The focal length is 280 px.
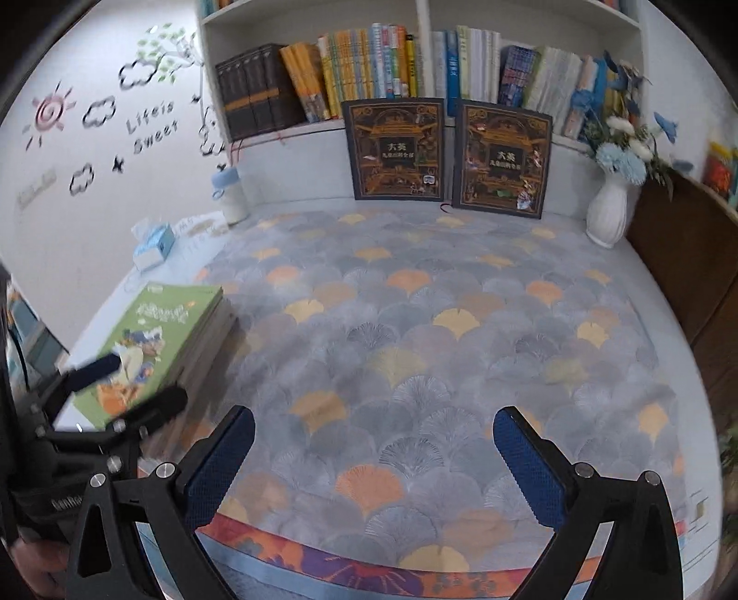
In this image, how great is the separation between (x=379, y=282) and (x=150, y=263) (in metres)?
0.600

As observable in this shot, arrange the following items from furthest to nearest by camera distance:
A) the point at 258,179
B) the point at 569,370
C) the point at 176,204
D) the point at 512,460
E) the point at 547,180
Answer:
the point at 176,204, the point at 258,179, the point at 547,180, the point at 569,370, the point at 512,460

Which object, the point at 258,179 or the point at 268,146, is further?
the point at 258,179

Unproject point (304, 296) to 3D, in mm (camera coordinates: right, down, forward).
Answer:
(-96, -45, 388)

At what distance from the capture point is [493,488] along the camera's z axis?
20.3 centimetres

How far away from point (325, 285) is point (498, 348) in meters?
0.244

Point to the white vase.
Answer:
[609,212]

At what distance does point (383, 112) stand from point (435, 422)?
1.778 ft

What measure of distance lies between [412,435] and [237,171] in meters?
0.725

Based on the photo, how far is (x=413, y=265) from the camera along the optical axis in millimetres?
410

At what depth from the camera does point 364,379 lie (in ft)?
0.961

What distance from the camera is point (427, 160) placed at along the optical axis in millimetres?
504

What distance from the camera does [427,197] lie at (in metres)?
0.571

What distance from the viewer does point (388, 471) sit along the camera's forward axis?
0.228 metres

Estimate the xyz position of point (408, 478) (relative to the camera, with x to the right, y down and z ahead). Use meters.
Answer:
(0.031, 0.130, 0.221)

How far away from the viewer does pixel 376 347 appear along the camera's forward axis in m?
0.319

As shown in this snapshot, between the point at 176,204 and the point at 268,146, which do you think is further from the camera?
the point at 176,204

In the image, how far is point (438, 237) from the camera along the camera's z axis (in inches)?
18.29
